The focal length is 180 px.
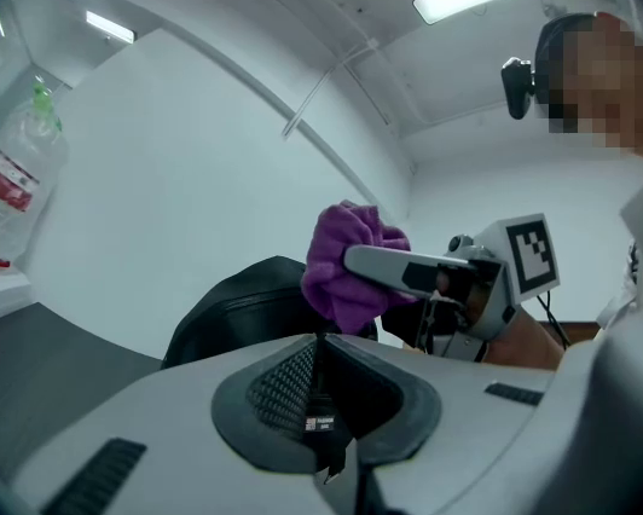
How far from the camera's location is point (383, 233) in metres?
0.179

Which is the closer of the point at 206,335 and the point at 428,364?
the point at 428,364

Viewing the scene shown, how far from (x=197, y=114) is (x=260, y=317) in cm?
95.8

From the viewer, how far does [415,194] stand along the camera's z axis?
1829 mm

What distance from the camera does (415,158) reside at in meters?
1.903

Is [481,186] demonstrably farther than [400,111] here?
No

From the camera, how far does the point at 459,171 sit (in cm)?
152.3

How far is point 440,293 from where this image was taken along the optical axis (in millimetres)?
129

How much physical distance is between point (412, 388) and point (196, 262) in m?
0.799

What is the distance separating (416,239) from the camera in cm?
163.3

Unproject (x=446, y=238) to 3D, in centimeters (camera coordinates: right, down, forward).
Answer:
(110.4, -15.5, 143.0)

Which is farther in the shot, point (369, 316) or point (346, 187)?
point (346, 187)

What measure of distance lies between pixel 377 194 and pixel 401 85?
3.596 ft

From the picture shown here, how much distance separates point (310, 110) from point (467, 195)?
5.080ft

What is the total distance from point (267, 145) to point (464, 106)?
194.3cm

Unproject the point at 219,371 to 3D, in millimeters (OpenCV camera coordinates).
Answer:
(-41, 47, 62)

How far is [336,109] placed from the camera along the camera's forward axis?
112.9 cm

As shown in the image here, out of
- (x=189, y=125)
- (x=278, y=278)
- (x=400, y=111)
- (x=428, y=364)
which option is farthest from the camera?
(x=400, y=111)

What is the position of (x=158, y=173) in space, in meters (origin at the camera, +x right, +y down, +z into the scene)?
(-0.636, -0.322, 0.526)

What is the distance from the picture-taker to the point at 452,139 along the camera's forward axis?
148.1cm

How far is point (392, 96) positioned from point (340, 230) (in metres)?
2.137

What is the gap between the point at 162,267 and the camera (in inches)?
22.13

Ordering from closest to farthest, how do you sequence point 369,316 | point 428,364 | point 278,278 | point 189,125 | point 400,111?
point 428,364 → point 369,316 → point 278,278 → point 189,125 → point 400,111
